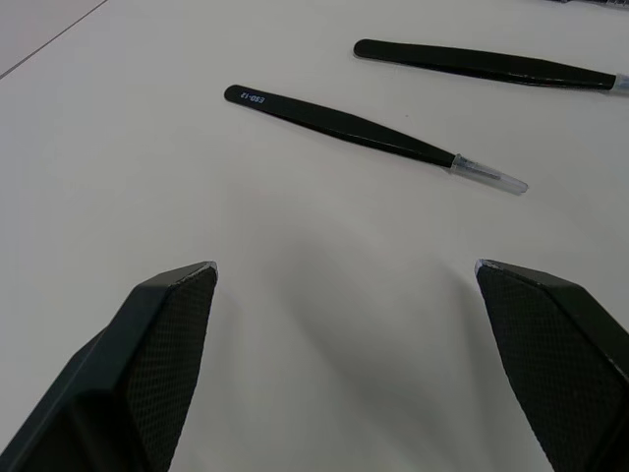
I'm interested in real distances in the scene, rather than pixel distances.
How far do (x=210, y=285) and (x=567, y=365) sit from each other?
0.252ft

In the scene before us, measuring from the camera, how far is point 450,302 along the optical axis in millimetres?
115

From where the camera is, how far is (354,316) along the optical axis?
0.398ft

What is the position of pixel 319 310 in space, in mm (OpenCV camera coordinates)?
(2, 24, 125)

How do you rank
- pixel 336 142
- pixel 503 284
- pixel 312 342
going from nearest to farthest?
pixel 503 284 → pixel 312 342 → pixel 336 142

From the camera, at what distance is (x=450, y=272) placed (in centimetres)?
12.0

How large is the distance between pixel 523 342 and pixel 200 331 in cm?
7.0

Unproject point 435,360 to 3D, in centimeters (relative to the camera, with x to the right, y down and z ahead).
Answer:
(3.4, 3.5, 10.9)

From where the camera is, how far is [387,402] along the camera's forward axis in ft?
0.351

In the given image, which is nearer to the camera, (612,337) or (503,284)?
(612,337)

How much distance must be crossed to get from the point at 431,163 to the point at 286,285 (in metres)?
0.069

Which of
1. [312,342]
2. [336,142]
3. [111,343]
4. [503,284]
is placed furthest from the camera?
[336,142]

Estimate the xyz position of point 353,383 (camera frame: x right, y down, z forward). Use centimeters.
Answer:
(1.1, 4.3, 11.2)

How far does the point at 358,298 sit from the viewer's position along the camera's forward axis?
12.4 centimetres

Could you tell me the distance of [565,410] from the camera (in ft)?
0.216

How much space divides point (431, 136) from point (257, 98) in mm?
84

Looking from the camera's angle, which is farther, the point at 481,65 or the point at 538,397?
the point at 481,65

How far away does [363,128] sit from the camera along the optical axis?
157 millimetres

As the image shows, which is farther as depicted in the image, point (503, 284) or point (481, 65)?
point (481, 65)

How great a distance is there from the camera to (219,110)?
0.187 metres

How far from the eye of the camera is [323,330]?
0.398 ft

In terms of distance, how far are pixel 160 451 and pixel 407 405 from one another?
65 millimetres

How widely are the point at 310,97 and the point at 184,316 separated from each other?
126mm
